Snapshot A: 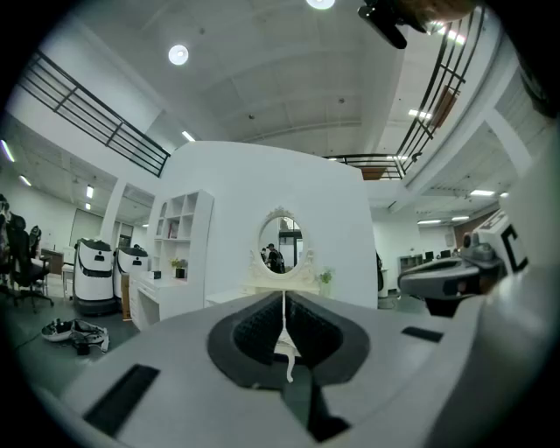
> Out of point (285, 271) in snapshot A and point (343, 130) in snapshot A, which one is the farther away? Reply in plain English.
Of point (285, 271) in snapshot A and point (343, 130) in snapshot A, the more remote from the camera is point (343, 130) in snapshot A.
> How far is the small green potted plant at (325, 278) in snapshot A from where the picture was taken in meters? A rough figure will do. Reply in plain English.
The camera is separated from the small green potted plant at (325, 278) in snapshot A by 1.0 metres.
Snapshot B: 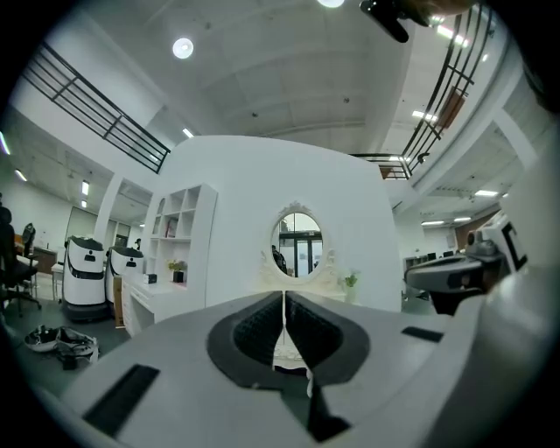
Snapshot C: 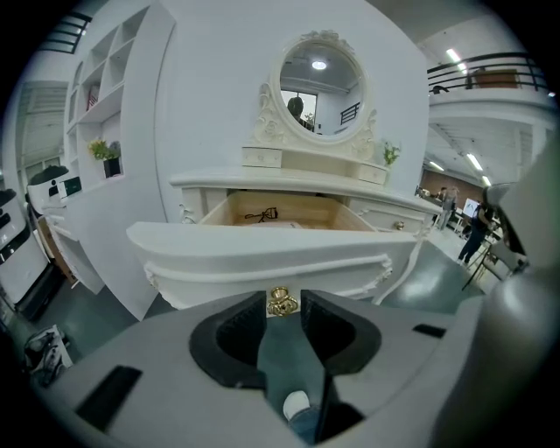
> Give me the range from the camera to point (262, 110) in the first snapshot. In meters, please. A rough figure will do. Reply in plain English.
From where the picture was taken, point (262, 110) in the first snapshot is about 3.8 metres away.
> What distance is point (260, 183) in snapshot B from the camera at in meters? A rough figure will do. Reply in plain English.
From where the picture was taken, point (260, 183) in snapshot B is about 1.4 metres away.
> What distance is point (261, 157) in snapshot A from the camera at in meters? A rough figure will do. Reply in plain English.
Measured from the camera, point (261, 157) in snapshot A is 1.7 metres away.
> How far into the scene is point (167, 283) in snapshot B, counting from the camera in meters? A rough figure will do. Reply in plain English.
Point (167, 283) in snapshot B has a depth from the camera of 1.1 metres.
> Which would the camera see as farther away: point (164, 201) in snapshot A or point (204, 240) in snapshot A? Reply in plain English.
Looking at point (164, 201) in snapshot A and point (204, 240) in snapshot A, the one further back is point (164, 201) in snapshot A.
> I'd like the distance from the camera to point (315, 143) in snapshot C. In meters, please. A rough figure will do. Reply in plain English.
The distance from the camera to point (315, 143) in snapshot C is 0.6 metres.
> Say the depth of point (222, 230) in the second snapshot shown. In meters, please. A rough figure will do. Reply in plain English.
The z-distance from the camera to point (222, 230) in the second snapshot shown is 1.4 metres.
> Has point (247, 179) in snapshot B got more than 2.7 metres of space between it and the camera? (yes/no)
No.
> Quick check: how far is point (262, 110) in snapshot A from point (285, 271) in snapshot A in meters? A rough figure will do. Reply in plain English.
A straight line from point (262, 110) in snapshot A to point (285, 271) in snapshot A would be 5.2 metres long.
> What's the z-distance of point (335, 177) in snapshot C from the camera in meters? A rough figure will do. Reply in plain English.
Point (335, 177) in snapshot C is at a depth of 0.5 metres.
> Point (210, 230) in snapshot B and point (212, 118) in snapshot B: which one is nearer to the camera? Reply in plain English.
Measured from the camera, the closer of point (210, 230) in snapshot B and point (212, 118) in snapshot B is point (210, 230) in snapshot B.
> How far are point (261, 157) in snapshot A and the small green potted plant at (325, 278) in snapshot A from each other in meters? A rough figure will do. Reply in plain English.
The Euclidean distance from point (261, 157) in snapshot A to the small green potted plant at (325, 278) in snapshot A measures 1.7 metres.
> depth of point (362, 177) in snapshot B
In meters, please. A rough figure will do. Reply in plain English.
Point (362, 177) in snapshot B sits 1.2 metres from the camera.
